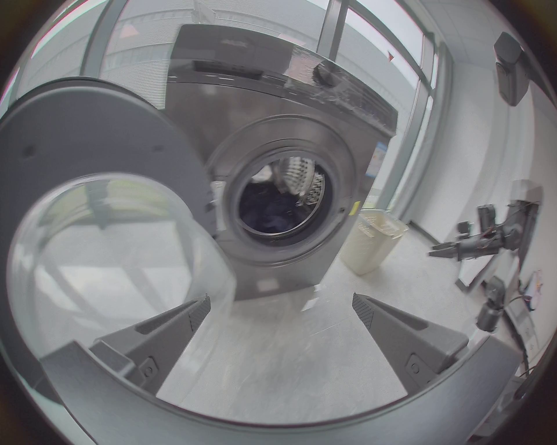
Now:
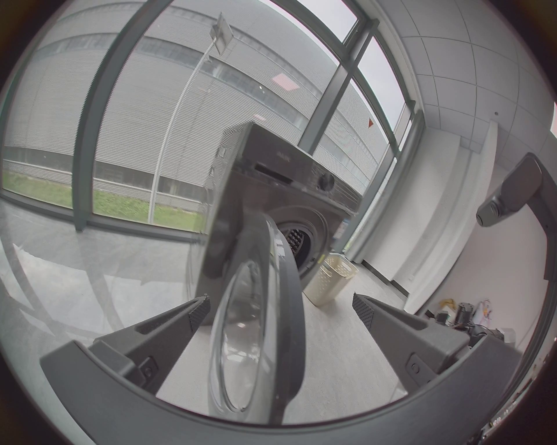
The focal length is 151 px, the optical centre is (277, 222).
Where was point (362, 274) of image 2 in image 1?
[411, 236]
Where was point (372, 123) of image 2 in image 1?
[392, 57]
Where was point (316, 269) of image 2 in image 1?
[349, 224]
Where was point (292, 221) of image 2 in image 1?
[286, 144]
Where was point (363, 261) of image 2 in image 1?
[411, 221]
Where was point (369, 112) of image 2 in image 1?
[384, 46]
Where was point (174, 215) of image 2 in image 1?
hidden
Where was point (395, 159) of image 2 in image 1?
[430, 98]
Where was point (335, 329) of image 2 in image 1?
hidden
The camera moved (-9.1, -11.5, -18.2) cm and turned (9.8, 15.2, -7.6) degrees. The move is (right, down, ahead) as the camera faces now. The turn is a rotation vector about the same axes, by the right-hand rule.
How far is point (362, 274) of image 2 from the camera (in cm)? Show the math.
Match in image 1: (411, 236)
Lens distortion: too large to triangulate
Depth by eye ≈ 207.8 cm
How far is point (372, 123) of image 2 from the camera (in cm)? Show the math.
Match in image 1: (392, 57)
Lens distortion: too large to triangulate
Depth by eye ≈ 142.5 cm
